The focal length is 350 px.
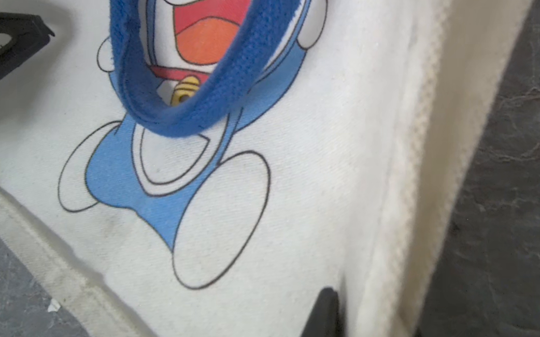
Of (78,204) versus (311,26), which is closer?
(311,26)

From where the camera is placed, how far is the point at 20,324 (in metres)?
0.256

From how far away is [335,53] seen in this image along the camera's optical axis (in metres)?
0.125

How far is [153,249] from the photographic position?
187mm

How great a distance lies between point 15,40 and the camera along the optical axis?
0.224 meters

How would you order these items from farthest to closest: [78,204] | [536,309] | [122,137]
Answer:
[78,204] > [122,137] > [536,309]

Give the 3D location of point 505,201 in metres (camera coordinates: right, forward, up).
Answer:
(0.081, 0.109, -0.012)

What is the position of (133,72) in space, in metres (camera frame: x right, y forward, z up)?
(-0.067, 0.196, 0.047)

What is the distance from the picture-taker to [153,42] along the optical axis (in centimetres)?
20.2

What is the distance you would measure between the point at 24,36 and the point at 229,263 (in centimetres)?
17.2

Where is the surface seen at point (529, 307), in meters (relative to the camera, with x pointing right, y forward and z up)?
(0.081, 0.101, -0.042)

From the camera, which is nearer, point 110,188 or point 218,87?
point 218,87

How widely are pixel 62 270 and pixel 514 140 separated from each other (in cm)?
23.1

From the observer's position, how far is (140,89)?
19.2 cm

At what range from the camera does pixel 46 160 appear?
254mm

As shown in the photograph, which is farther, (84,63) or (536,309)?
(84,63)

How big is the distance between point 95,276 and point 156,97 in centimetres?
9.1

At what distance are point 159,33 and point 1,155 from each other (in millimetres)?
151

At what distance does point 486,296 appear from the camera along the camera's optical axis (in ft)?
0.358

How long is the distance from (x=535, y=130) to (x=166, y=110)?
155mm

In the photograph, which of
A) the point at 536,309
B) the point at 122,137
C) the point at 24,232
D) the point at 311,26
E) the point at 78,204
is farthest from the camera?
the point at 24,232

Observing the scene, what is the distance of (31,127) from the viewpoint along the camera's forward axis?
0.266 meters
